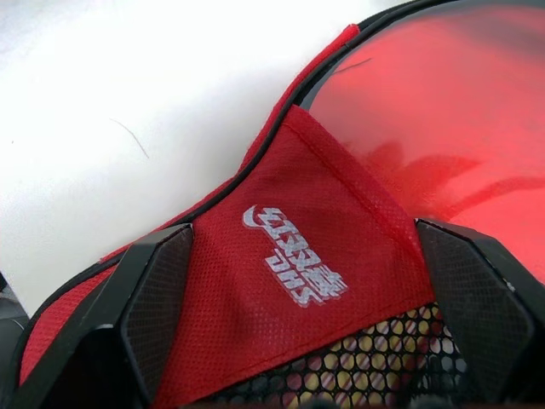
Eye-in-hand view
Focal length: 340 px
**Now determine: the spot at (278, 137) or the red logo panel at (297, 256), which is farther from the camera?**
spot at (278, 137)

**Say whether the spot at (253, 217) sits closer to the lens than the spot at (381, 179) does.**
Yep.

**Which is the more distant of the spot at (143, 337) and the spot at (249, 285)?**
spot at (249, 285)

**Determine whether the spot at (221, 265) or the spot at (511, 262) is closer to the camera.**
spot at (511, 262)

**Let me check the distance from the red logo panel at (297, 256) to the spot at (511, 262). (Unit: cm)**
5.1

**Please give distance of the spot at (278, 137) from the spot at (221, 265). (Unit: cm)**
5.3

